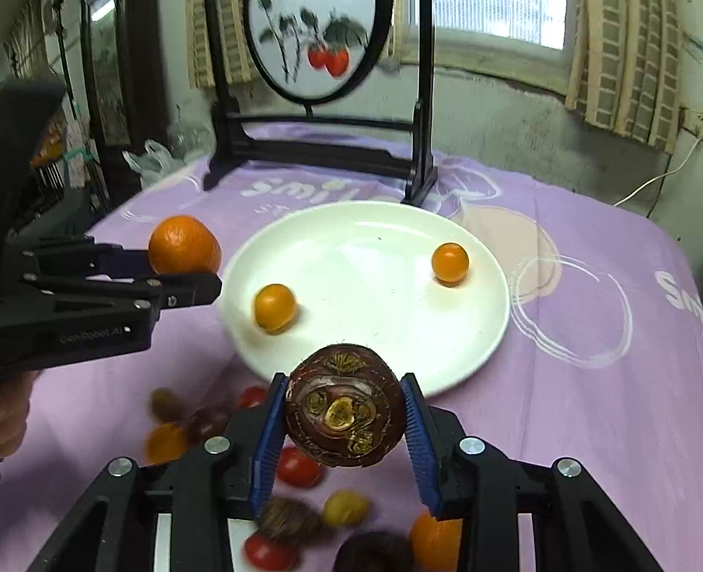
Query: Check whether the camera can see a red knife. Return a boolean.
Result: false
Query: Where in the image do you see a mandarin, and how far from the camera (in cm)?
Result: (185, 245), 16.4cm
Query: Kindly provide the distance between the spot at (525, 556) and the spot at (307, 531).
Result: about 13.9cm
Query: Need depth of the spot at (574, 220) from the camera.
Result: about 38.1cm
